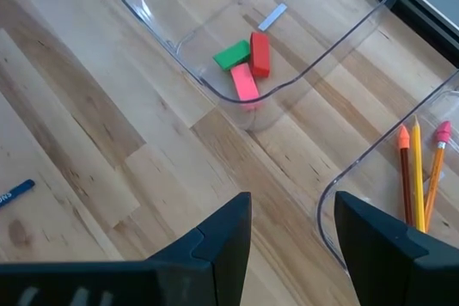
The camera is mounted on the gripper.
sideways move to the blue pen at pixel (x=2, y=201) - left by 0.286 meters
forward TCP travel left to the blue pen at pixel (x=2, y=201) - 0.153 meters
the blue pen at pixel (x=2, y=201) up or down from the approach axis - down
